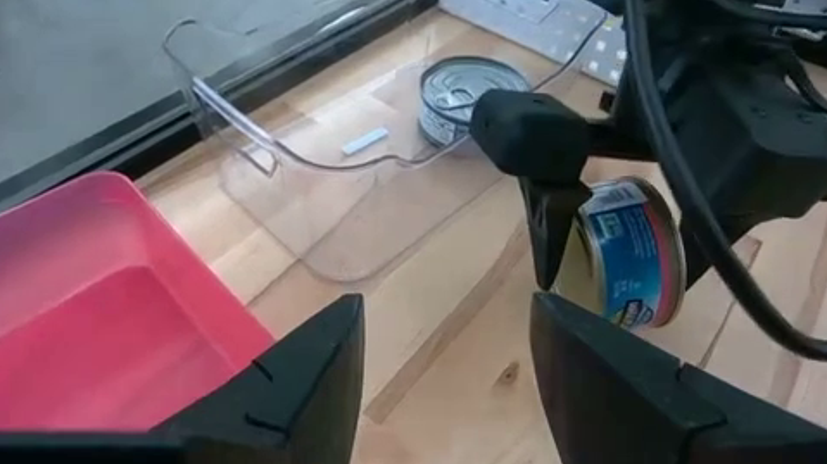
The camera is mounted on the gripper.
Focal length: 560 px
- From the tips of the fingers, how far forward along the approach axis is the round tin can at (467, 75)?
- 346 millimeters
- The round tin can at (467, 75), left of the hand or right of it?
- right
